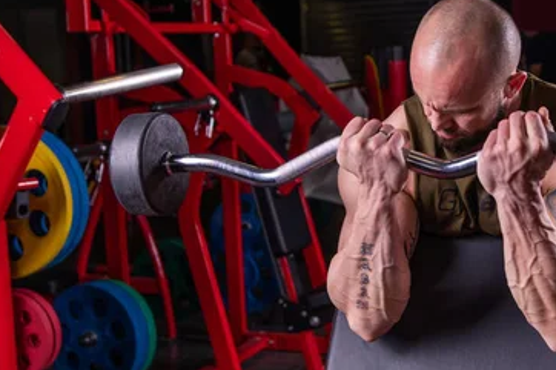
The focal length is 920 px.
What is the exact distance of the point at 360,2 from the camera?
9126mm

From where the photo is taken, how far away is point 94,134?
8236 millimetres

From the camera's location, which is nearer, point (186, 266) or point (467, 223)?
point (467, 223)

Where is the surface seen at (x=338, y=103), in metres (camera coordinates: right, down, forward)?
(0.19, -0.25, 2.84)

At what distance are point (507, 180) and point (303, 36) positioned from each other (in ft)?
29.3

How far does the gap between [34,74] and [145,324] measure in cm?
103

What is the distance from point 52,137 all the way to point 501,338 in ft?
4.02

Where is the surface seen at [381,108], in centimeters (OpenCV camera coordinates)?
(51, -38, 447)

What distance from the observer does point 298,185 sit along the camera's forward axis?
268 centimetres

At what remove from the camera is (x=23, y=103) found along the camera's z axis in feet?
4.77

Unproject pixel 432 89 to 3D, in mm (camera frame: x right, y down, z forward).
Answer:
(160, -99, 944)

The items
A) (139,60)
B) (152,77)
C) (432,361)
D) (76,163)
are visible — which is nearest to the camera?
(432,361)

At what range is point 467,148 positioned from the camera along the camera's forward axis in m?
1.03

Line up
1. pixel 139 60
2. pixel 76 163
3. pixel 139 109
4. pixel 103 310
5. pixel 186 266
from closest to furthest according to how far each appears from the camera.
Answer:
pixel 76 163 < pixel 103 310 < pixel 139 109 < pixel 186 266 < pixel 139 60

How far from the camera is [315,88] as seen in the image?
2864mm

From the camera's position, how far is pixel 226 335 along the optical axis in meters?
2.44

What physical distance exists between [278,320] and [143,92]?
3.69ft

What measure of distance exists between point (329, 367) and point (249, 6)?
2091mm

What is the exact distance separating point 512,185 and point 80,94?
2.60ft

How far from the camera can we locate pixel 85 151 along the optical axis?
2245 millimetres

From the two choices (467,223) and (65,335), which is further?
(65,335)

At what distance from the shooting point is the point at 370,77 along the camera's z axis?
15.0 ft

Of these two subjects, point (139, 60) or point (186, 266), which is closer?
point (186, 266)
